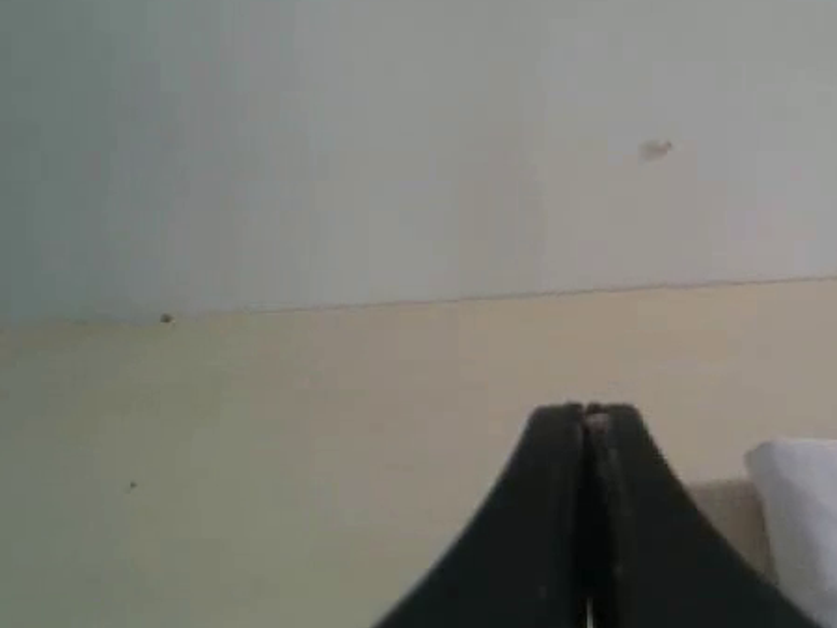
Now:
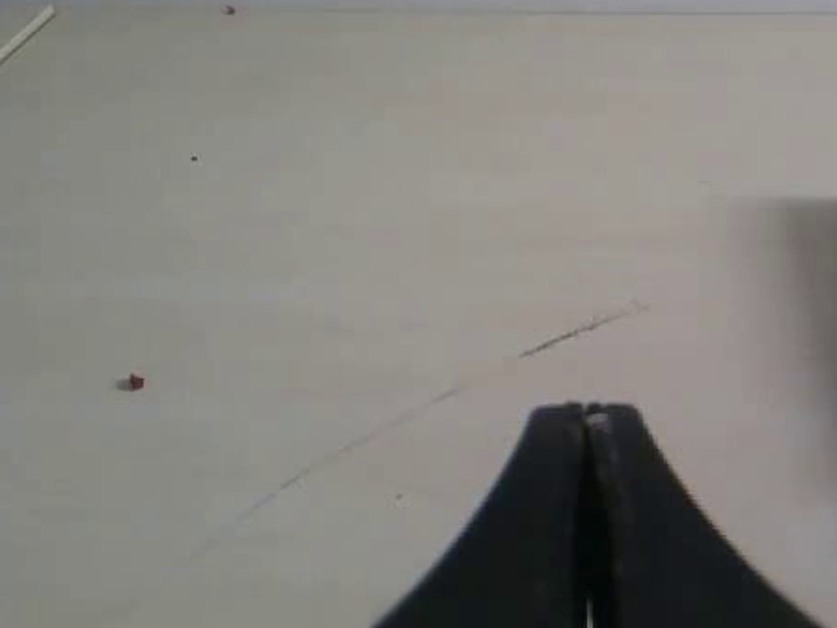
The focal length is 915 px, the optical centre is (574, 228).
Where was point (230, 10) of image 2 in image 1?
[166, 318]
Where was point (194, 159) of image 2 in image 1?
[134, 484]
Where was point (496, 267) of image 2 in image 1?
hidden
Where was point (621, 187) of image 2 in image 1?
hidden
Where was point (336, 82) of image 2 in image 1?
[270, 389]
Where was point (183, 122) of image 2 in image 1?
[122, 443]
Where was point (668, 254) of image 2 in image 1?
hidden
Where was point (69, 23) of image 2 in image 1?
[10, 341]
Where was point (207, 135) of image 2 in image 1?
[146, 456]
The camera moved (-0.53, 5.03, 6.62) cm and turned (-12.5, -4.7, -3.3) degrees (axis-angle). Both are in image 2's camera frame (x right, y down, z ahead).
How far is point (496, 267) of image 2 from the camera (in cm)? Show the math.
In image 1: hidden, so can't triangulate
Depth ≈ 42.4 cm
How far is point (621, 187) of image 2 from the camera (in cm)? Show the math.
In image 1: hidden, so can't triangulate
Depth ≈ 48.0 cm
